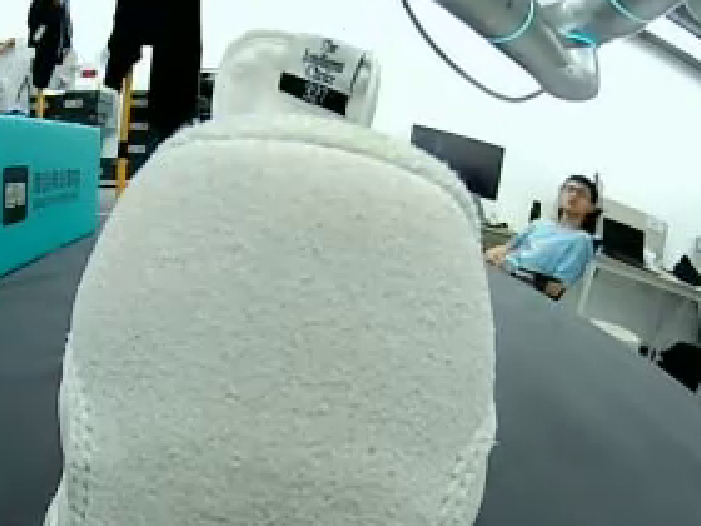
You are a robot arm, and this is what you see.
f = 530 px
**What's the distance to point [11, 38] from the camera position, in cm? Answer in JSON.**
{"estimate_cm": 280.4}

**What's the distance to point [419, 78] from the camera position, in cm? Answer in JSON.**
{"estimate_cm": 319.8}

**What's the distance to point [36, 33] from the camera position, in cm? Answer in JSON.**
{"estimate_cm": 216.4}

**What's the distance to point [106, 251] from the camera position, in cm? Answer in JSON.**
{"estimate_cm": 6.1}

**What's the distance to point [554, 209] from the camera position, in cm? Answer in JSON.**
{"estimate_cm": 342.2}

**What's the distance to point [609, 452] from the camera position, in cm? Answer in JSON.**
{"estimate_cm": 27.2}

